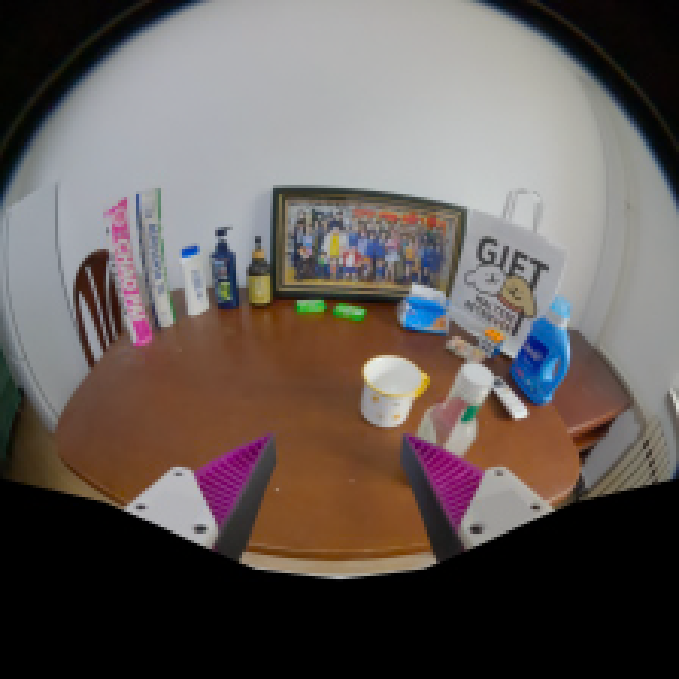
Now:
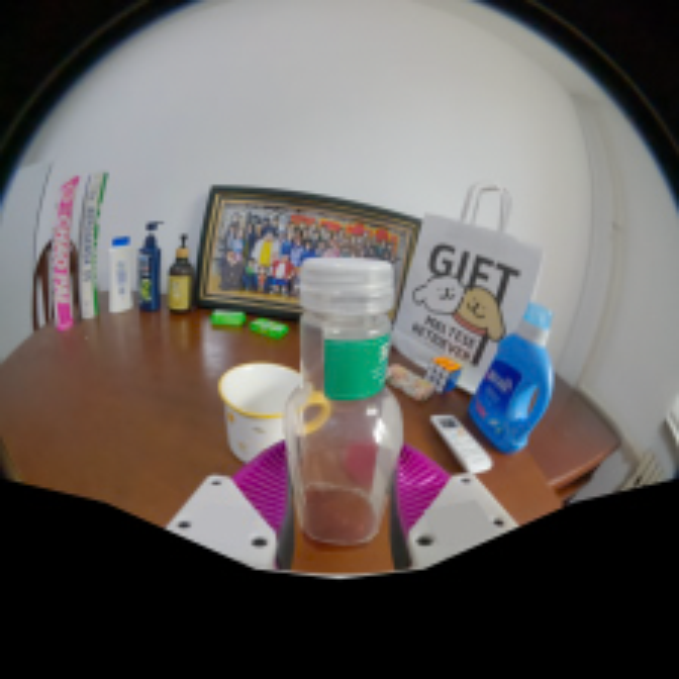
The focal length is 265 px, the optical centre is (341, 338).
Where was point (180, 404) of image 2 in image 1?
[311, 392]
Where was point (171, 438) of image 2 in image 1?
[317, 420]
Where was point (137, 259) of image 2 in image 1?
[211, 264]
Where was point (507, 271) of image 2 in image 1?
[539, 265]
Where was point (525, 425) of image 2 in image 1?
[551, 385]
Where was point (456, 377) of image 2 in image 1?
[500, 345]
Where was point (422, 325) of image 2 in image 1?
[473, 303]
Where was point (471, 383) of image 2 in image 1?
[512, 349]
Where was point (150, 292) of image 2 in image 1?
[230, 293]
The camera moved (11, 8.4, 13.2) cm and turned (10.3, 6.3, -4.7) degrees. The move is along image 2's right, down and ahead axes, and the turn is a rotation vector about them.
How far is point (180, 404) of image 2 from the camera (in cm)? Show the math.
Same point in image 1: (311, 392)
Lens distortion: too large to triangulate
Depth ≈ 31.9 cm
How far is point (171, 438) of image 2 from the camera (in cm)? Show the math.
Same point in image 1: (317, 420)
Lens distortion: too large to triangulate
Depth ≈ 26.1 cm
